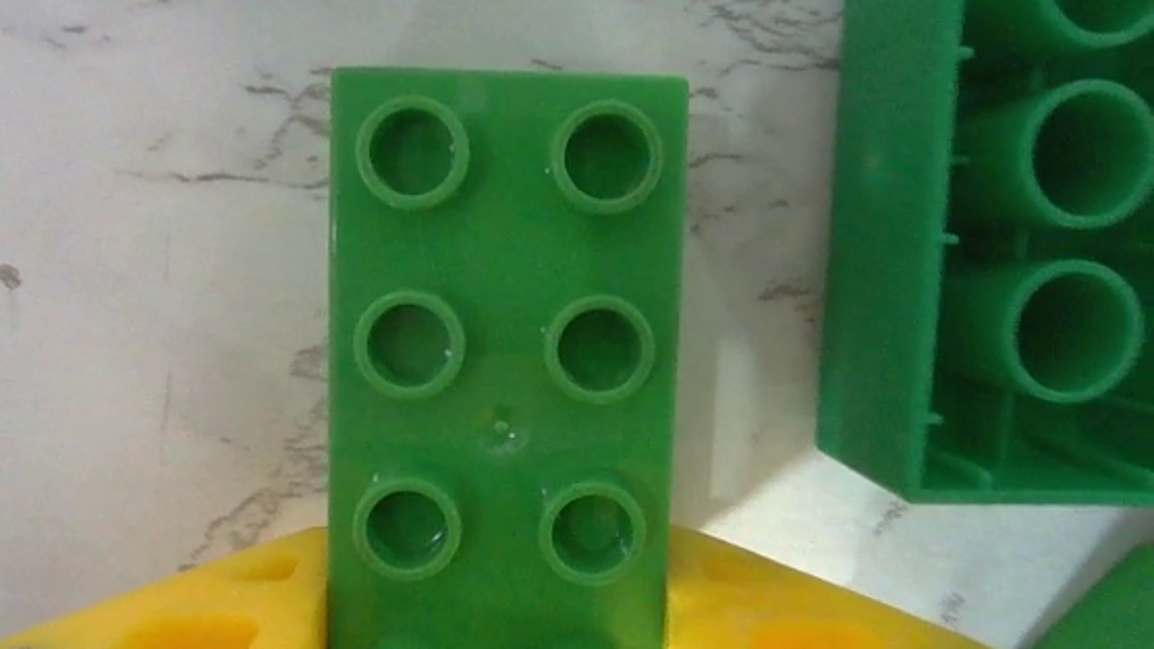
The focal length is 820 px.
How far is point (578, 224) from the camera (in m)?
0.071
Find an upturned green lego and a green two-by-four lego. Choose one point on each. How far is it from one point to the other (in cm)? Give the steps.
Upturned green lego: pixel (1007, 179), depth ≈ 7.2 cm
Green two-by-four lego: pixel (503, 368), depth ≈ 7.2 cm
Gap in the image plane ≈ 4.8 cm
Depth gap = 7.2 - 7.2 = 0.0 cm
Straight-line distance = √(gap in the image plane² + depth gap²) = √(4.8² + 0.0²) = 4.8 cm
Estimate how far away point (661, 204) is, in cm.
7.1
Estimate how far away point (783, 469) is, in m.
0.096
